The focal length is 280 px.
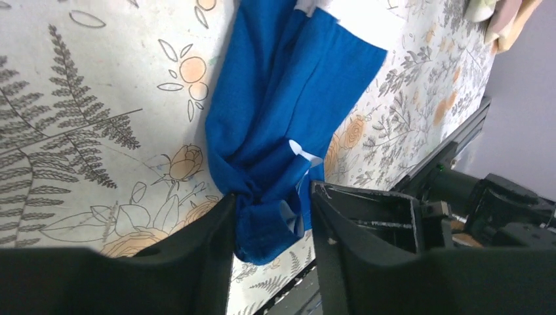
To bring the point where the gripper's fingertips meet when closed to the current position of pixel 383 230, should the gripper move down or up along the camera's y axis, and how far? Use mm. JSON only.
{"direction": "down", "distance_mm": 31}

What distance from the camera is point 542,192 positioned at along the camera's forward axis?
61.3 centimetres

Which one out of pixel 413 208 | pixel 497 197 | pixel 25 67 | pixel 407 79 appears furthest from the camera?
pixel 497 197

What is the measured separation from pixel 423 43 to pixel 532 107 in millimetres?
463

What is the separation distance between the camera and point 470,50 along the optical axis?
1.281 feet

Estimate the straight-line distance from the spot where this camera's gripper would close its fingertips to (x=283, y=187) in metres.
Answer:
0.009

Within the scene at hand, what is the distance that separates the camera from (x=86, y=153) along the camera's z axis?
10.6 centimetres

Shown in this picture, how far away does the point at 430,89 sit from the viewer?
332 millimetres

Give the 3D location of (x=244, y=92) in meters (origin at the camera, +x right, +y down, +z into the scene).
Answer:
(-0.017, -0.033, 0.138)

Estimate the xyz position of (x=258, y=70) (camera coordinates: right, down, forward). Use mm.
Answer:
(-10, -45, 141)

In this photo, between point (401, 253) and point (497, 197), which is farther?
point (497, 197)

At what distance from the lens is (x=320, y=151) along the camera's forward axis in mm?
188

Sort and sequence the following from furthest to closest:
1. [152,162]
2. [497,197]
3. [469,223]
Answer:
[469,223] > [497,197] > [152,162]

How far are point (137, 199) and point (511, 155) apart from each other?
2.517 ft

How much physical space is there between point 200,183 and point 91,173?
5.1 cm

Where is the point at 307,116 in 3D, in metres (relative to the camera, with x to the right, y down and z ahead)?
(0.017, -0.026, 0.165)

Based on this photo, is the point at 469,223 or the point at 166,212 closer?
the point at 166,212

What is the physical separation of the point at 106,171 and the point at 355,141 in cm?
19.4

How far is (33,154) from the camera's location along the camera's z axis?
0.311 ft

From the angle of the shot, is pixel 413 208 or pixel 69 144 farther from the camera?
pixel 413 208

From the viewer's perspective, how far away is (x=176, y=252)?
2.84 inches

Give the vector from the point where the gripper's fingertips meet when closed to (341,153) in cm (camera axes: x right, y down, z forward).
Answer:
(5.4, -2.4, 9.0)

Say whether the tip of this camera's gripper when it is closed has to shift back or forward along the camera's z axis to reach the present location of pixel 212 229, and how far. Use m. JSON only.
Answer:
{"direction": "back", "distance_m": 0.057}

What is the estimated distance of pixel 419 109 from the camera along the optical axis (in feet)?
1.081

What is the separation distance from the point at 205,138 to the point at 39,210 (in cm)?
7.0

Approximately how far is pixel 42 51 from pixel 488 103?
734mm

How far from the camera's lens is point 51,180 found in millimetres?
101
